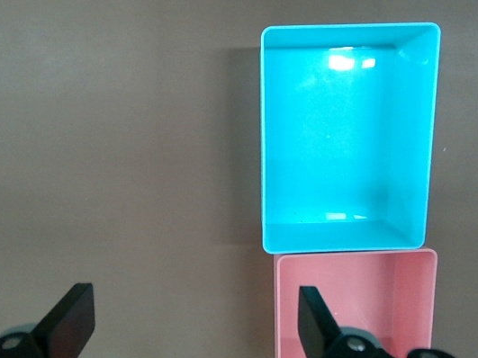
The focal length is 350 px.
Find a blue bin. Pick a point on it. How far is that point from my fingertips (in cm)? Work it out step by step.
Where the fingertips would meet: pixel (199, 293), depth ≈ 16.4 cm
Blue bin: pixel (349, 89), depth ≈ 56.8 cm
Forward = object depth − fingertip depth = 56.8 − 16.4 = 40.4 cm
Right of the fingertips ≈ 21.8 cm
Down from the fingertips ≈ -18.7 cm
Distance = √(forward² + right² + down²) = √(40.4² + 21.8² + (-18.7)²) = 49.6 cm
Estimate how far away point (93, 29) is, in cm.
54.8
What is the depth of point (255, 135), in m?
0.579
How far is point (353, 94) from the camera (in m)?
0.570
